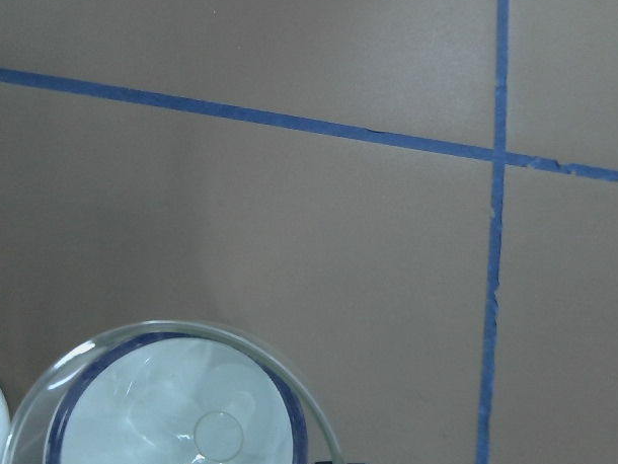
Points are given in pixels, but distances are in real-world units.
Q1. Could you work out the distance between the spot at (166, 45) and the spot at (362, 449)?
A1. I get 30.8cm.

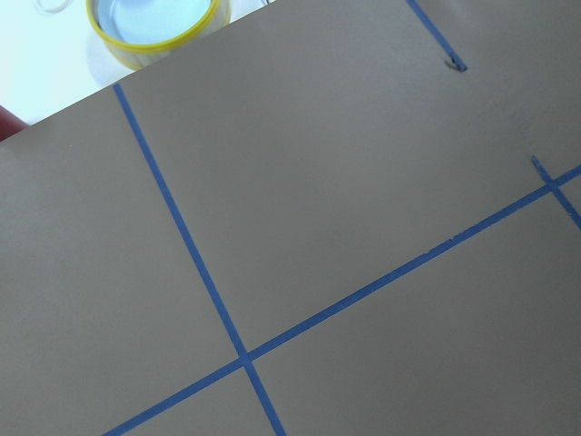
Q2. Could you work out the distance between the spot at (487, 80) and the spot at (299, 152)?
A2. I get 25.8cm.

